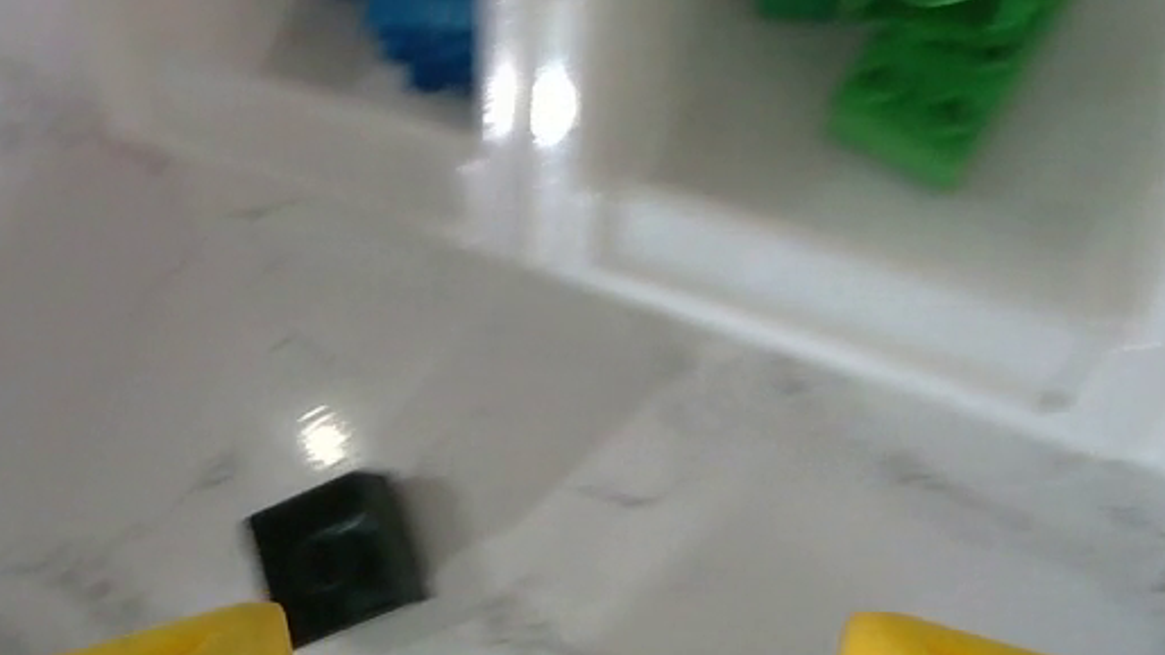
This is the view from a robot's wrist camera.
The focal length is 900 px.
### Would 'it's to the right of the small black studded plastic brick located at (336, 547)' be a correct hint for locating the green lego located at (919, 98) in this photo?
yes

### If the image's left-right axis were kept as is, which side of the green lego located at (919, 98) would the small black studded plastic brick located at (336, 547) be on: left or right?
left

